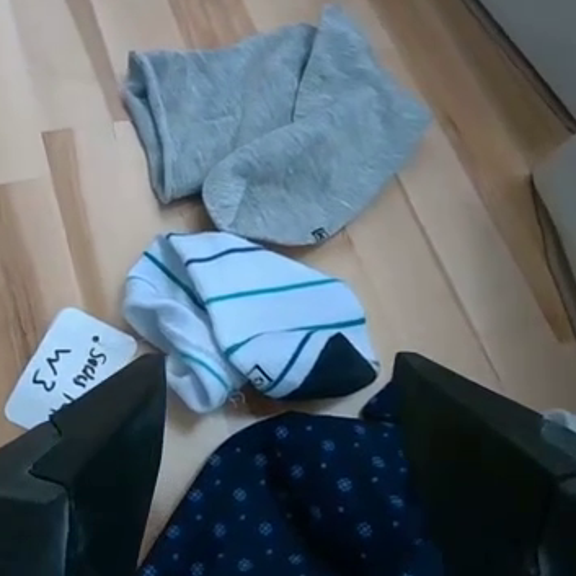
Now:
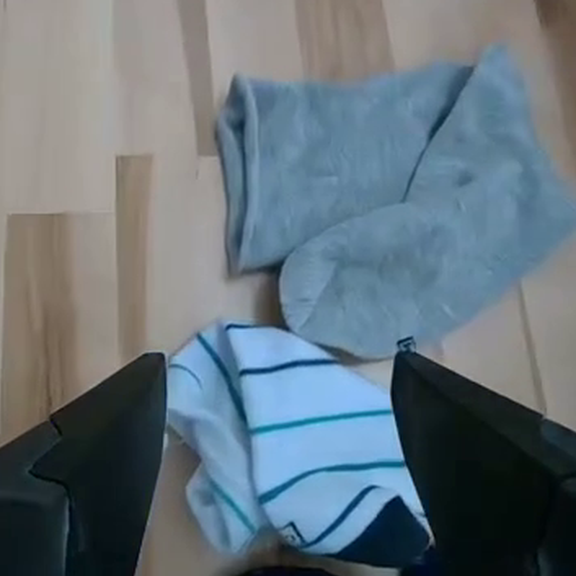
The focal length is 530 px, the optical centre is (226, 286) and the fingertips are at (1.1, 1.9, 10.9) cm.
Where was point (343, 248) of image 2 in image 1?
[250, 163]
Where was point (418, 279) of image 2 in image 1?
[317, 185]
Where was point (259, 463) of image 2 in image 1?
[218, 325]
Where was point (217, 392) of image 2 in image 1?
[170, 287]
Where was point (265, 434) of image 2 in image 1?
[218, 303]
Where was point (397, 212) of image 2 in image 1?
[286, 131]
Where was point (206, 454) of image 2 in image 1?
[173, 333]
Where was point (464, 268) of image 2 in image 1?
[350, 170]
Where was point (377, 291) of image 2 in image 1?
[287, 200]
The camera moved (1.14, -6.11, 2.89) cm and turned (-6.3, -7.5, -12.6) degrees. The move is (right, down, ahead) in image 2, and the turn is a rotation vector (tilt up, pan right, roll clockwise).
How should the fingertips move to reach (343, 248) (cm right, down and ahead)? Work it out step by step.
Same point in image 1: (250, 163)
Lens distortion: small
Corrected for the turn = (250, 163) rotated by (6.3, 7.5, 12.6) degrees = (356, 114)
Parallax in y = 114 - 248 = -134 px
Pixels from centre = 114 - 286 = -172 px
Depth = (focal length * move down - pixels from centre * move ahead) / parallax = (530 * (-6.11) - (-172) * 2.89) / (-134) = (-3238.3 - (-497.08)) / (-134) = -2741.22 / (-134) = 20.5 cm
Right of the camera = (x - centre x) * depth / focal length = (343 - 226) * 20.5 / 530 = 4.5 cm
Down from the camera = (y - centre y) * depth / focal length = (248 - 286) * 20.5 / 530 = -1.5 cm
Offset = (right, down, depth) - fingertips = (4.5, -1.5, 20.5) - (1.1, 1.9, 10.9) = (3.4, -3.4, 9.6) cm
Would the fingertips close on that exact spot? no
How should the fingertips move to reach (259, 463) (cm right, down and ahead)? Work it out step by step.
Same point in image 1: (218, 325)
Lens distortion: small
Corrected for the turn = (218, 325) rotated by (6.3, 7.5, 12.6) degrees = (285, 272)
Parallax in y = 272 - 463 = -191 px
Pixels from centre = 272 - 286 = -14 px
Depth = (focal length * move down - pixels from centre * move ahead) / parallax = (530 * (-6.11) - (-14) * 2.89) / (-191) = (-3238.3 - (-40.46)) / (-191) = -3197.84 / (-191) = 16.7 cm
Right of the camera = (x - centre x) * depth / focal length = (259 - 226) * 16.7 / 530 = 1.0 cm
Down from the camera = (y - centre y) * depth / focal length = (463 - 286) * 16.7 / 530 = 5.6 cm
Offset = (right, down, depth) - fingertips = (1.0, 5.6, 16.7) - (1.1, 1.9, 10.9) = (-0.1, 3.7, 5.8) cm
Would the fingertips close on that exact spot? no
